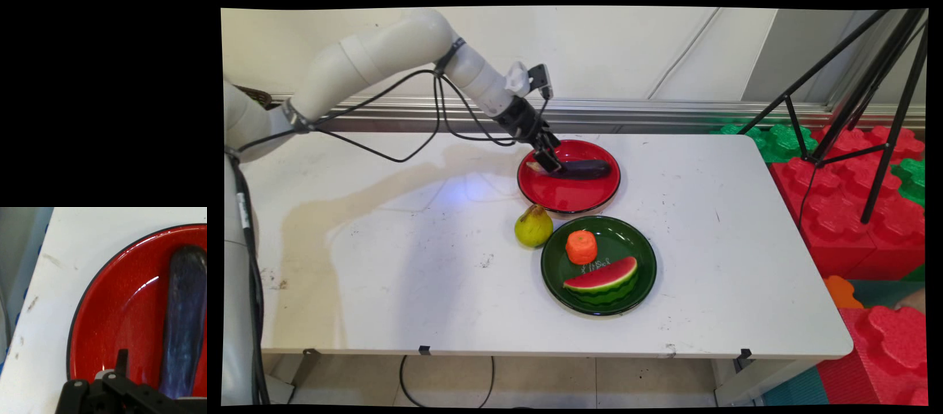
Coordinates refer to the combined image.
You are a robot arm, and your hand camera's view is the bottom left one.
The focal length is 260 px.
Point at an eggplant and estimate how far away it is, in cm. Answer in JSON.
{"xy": [187, 314], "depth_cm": 22.4}
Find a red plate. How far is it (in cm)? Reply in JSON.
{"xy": [115, 327], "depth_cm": 25.7}
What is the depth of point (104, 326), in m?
0.253
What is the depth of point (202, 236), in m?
0.252
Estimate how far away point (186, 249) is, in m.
0.242
